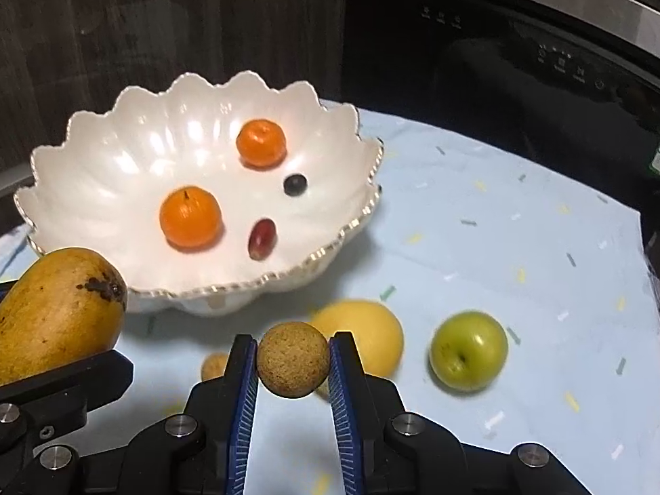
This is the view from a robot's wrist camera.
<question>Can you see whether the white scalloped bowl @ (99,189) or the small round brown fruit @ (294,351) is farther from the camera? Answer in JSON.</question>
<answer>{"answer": "white scalloped bowl"}</answer>
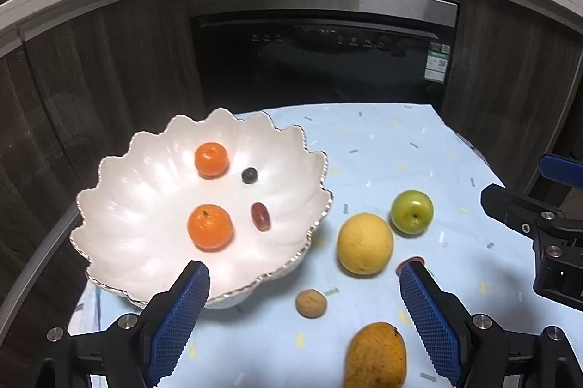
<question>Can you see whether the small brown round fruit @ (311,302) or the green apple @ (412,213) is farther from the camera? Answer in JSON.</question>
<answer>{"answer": "green apple"}</answer>
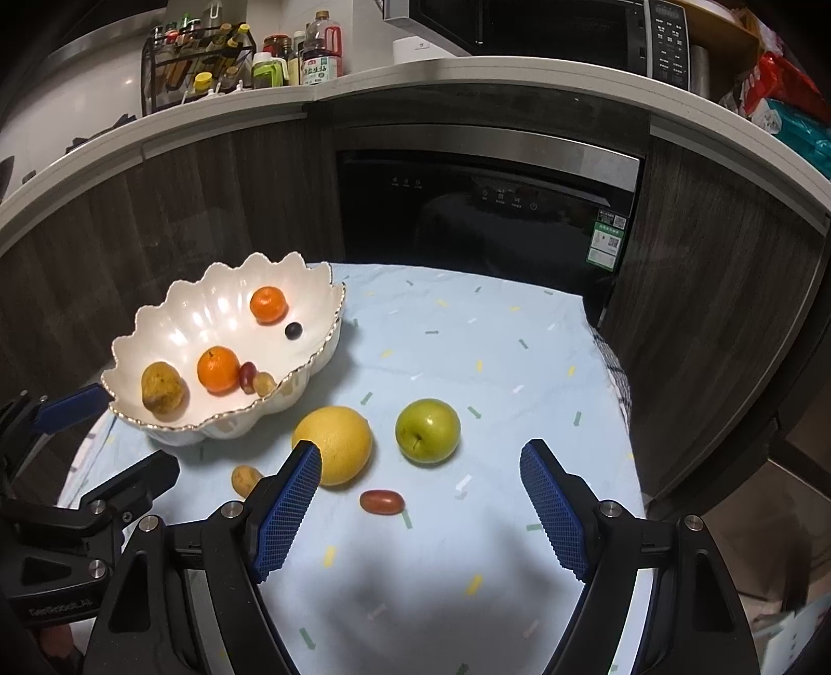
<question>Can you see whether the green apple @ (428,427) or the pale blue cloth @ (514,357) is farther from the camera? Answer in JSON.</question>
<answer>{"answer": "pale blue cloth"}</answer>
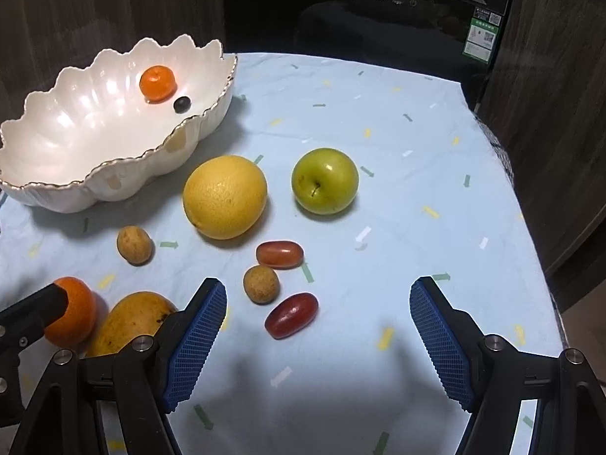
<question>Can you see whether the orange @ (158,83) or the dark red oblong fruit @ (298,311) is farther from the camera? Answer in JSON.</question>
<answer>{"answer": "orange"}</answer>
